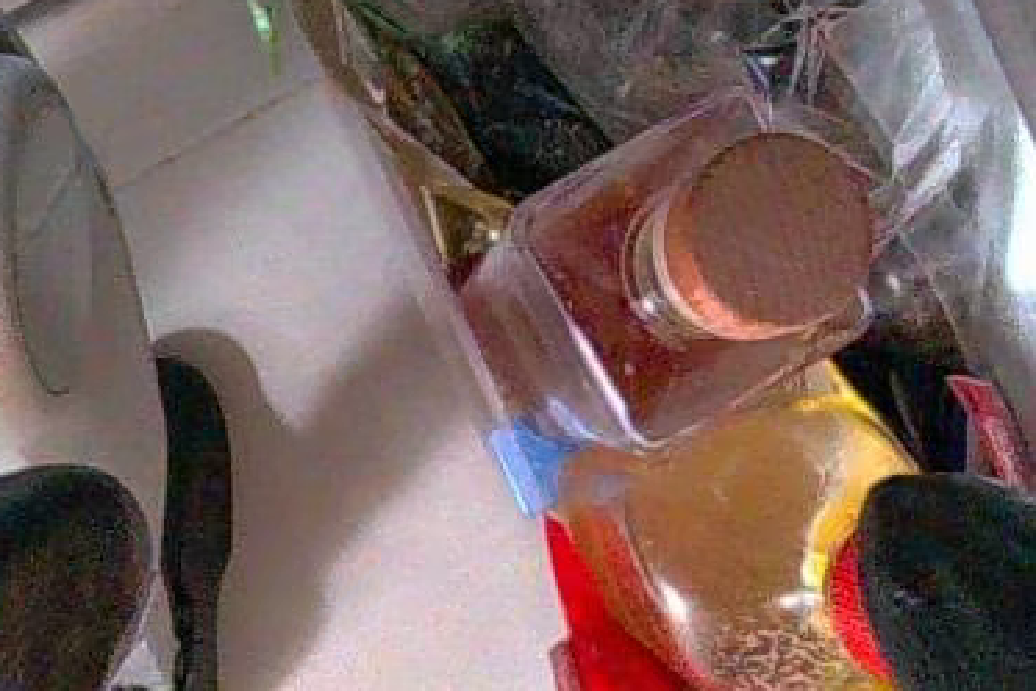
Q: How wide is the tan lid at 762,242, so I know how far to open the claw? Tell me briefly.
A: About 3.7cm.
